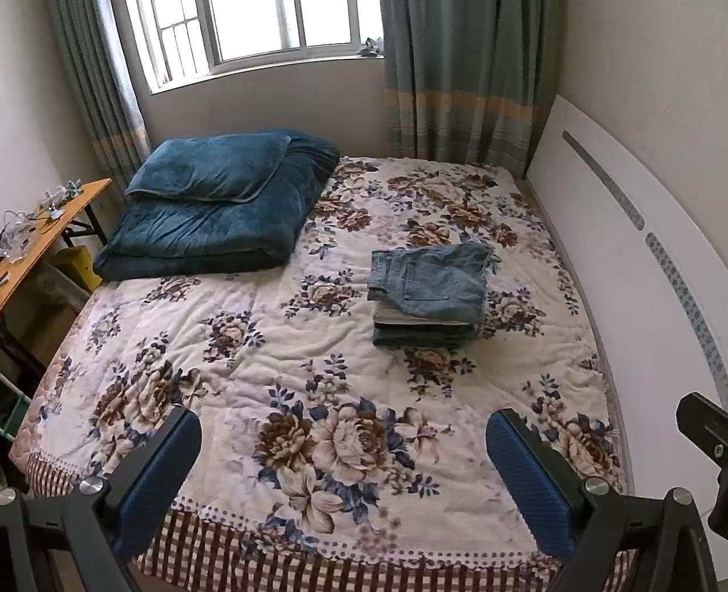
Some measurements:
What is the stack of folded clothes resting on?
The folded clothes are on top of the bed.
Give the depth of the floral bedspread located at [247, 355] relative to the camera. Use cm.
roughly 91.0 cm
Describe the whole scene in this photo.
A bedroom is seen from above the foot of a wide bed with a flowered cover, with a folded blue blanket and a small pile of clothes lying on it. A window with long curtains is at the far side, a cluttered desk stands on the left, and a white headboard runs along the right wall. Dark robotic gripper parts reach in at the bottom and right edges.
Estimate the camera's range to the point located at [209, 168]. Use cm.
roughly 122.8 cm
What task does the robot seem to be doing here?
It seems to be folding or stacking clothes, though the photo alone doesn't make this certain.
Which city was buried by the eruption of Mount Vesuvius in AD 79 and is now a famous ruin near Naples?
It was the Roman city of Pompeii.
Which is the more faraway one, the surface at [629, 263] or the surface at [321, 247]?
the surface at [321, 247]
